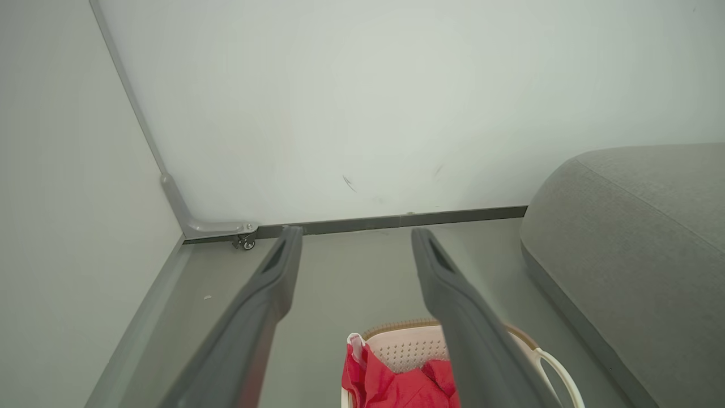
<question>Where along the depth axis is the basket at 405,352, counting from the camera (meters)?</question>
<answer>Approximately 0.49 m.</answer>
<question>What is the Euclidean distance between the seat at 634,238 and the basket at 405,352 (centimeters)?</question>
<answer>Close to 42 cm.</answer>
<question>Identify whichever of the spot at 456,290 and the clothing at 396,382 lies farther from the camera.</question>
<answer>The farther one is the clothing at 396,382.</answer>
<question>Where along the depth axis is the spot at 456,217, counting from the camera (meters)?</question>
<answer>The depth is 0.93 m.</answer>
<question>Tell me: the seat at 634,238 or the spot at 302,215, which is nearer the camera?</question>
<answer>The seat at 634,238 is in front.</answer>
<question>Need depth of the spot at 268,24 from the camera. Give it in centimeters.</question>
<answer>Depth: 58 cm.</answer>
